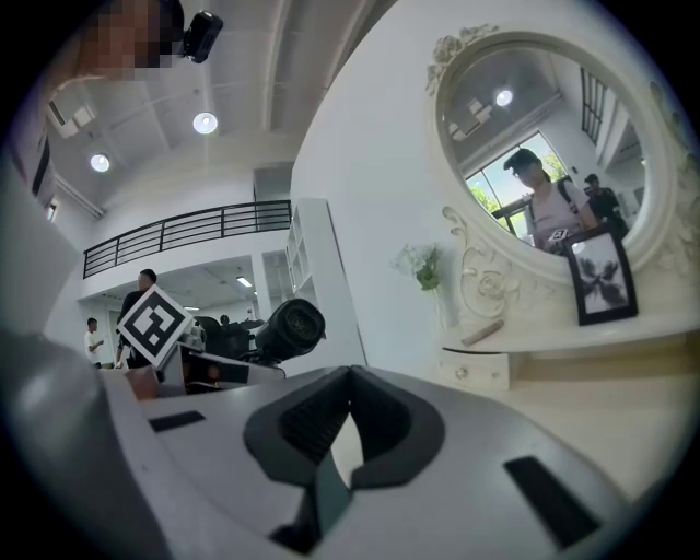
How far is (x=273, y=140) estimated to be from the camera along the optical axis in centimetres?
358.6

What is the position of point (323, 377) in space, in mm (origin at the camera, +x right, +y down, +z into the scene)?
(-16, 57, 88)

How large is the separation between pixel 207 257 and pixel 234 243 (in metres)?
0.669

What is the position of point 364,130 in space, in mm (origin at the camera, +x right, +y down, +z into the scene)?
(74, -771, 674)

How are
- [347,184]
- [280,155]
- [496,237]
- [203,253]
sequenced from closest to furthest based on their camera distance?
[496,237], [347,184], [203,253], [280,155]

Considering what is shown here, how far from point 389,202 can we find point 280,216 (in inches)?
139.60

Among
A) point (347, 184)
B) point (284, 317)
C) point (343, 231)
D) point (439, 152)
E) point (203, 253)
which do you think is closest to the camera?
point (284, 317)

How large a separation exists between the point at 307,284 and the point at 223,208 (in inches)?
139.43

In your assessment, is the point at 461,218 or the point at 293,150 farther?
the point at 293,150

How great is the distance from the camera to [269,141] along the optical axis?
3548mm

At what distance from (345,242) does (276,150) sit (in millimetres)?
4560

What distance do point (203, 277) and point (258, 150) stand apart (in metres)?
3.744

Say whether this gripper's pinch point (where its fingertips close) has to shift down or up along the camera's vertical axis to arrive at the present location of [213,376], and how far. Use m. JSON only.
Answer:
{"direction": "down", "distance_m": 0.047}

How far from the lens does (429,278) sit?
0.438m

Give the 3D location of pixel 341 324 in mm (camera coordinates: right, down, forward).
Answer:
(-63, 320, 1192)

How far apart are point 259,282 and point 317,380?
11.338 feet

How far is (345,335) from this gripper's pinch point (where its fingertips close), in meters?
1.133

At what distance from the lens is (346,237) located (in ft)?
3.741

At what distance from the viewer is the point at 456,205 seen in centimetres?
35.5

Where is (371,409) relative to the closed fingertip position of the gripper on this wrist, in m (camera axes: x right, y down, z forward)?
(0.019, 0.020, -0.027)

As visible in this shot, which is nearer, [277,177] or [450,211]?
[450,211]

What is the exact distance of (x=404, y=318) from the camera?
27.87 inches

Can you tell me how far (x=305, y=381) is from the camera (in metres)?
0.082

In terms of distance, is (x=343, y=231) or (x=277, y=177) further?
(x=277, y=177)

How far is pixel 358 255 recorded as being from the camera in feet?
3.326

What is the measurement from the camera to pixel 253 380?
154 mm

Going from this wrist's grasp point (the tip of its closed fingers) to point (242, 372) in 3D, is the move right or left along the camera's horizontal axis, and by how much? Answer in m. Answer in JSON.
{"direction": "left", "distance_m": 0.111}
